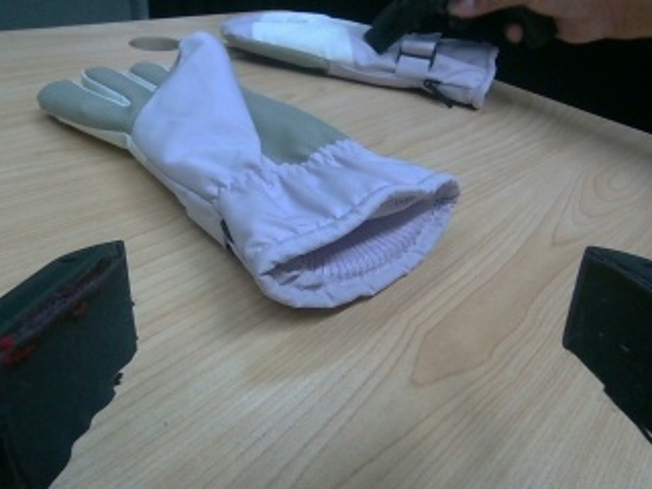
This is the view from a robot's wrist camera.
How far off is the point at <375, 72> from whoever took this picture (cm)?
38.5cm.
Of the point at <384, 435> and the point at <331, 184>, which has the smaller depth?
The point at <384, 435>.
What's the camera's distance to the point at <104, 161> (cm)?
23.9cm.
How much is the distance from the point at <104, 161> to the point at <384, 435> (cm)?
20.3cm.
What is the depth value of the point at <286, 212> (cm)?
17.2cm.
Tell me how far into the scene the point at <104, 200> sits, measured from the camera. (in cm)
21.2cm.
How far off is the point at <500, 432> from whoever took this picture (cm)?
14.5cm.
